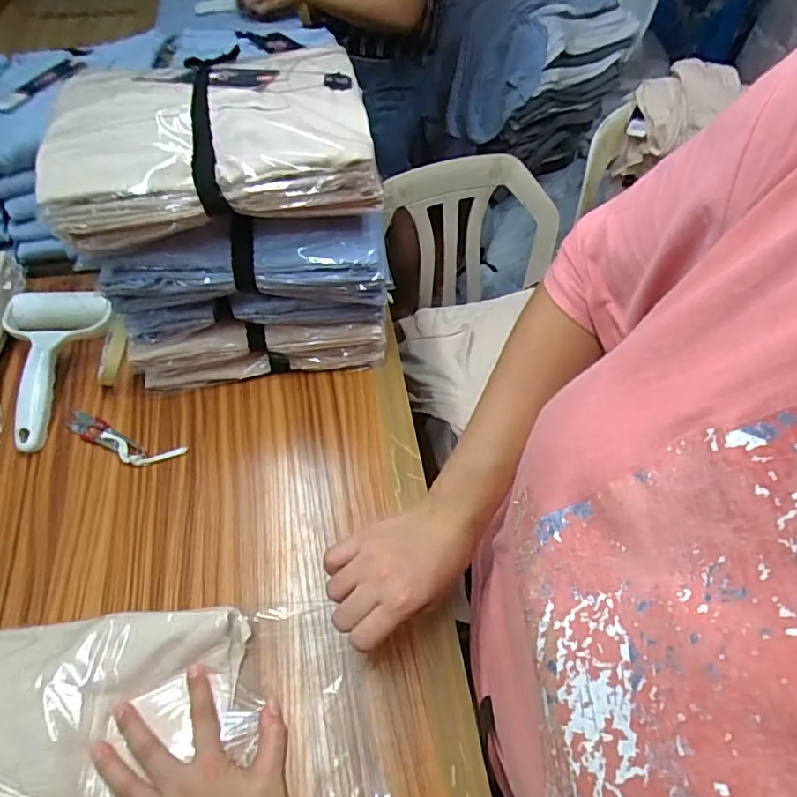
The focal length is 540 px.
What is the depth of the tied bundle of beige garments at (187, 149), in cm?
45.9
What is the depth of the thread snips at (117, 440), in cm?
53.8
